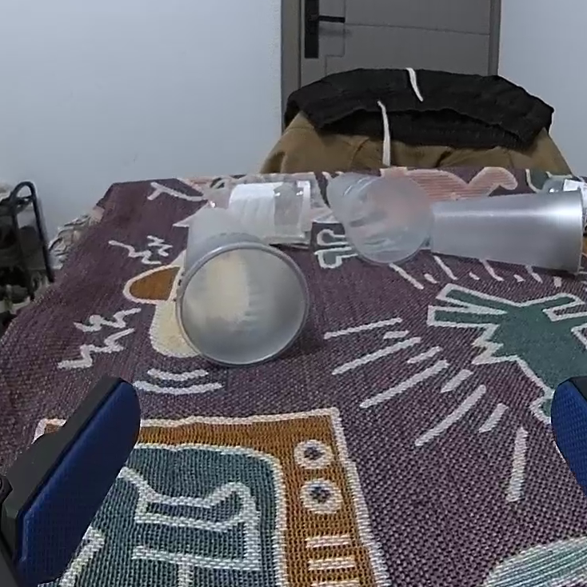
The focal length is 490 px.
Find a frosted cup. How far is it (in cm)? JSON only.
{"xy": [242, 294], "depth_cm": 31.1}
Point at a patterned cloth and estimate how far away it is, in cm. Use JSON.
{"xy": [353, 525], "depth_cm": 20.4}
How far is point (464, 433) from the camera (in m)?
0.264
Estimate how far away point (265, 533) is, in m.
0.199
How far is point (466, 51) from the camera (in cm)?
187.9
